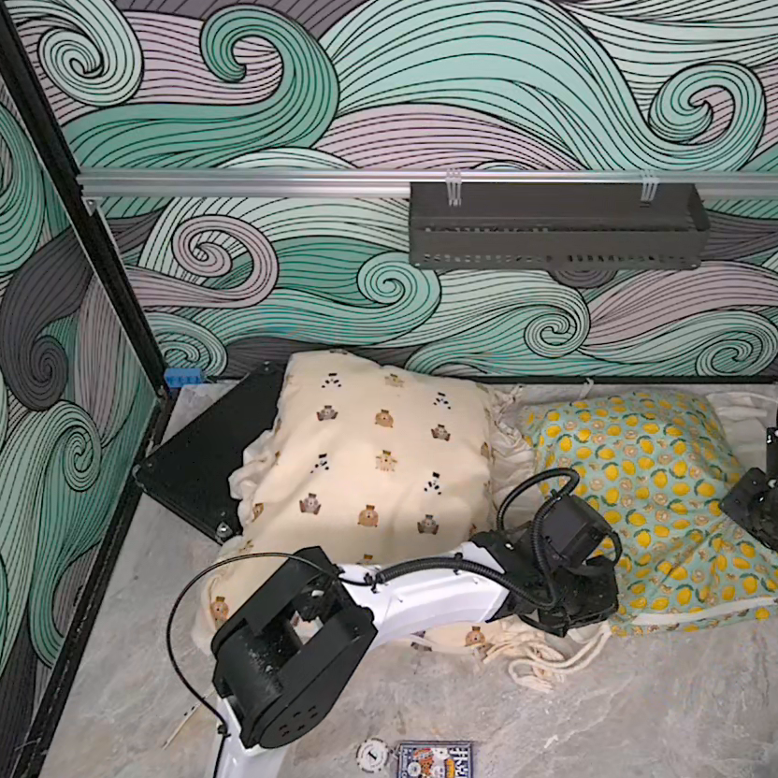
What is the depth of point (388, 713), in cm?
86.0
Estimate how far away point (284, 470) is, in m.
0.93
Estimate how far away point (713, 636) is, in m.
0.92
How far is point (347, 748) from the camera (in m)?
0.83
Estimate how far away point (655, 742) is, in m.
0.84
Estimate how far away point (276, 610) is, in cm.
51.3
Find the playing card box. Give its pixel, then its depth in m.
(424, 770), 0.800 m
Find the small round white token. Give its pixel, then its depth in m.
(372, 755), 0.825 m
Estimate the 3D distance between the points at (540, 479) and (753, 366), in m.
0.67
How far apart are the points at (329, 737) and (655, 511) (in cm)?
52.5
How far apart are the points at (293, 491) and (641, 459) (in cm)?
49.5
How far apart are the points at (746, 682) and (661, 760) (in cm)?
16.2
